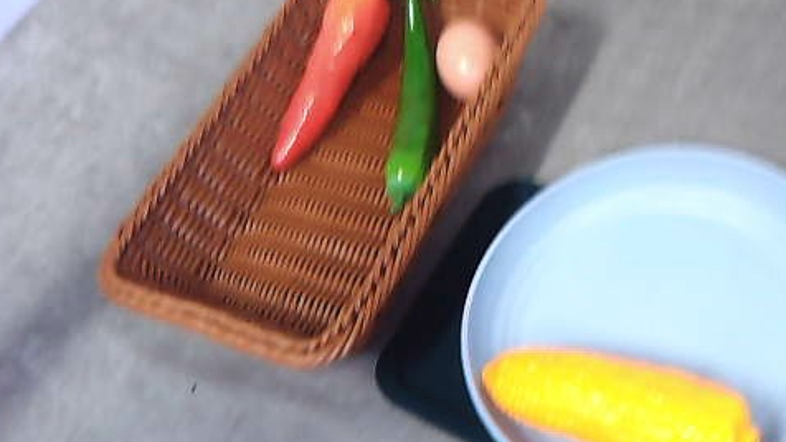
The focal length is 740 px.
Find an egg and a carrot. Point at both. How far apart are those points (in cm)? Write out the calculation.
Egg: pixel (466, 58), depth: about 47.0 cm
Carrot: pixel (331, 61), depth: about 50.1 cm
Offset across the image: about 9.3 cm
Depth offset = 50.1 - 47.0 = 3.1 cm
Straight-line distance = sqrt(offset across the image^2 + depth offset^2) = sqrt(9.3^2 + 3.1^2) = 9.8 cm
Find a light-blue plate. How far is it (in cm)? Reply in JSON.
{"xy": [669, 249], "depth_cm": 41.3}
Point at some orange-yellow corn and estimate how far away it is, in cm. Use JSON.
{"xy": [623, 413], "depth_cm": 33.6}
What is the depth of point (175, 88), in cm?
62.1
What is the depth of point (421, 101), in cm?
47.4
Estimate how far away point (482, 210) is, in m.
0.47
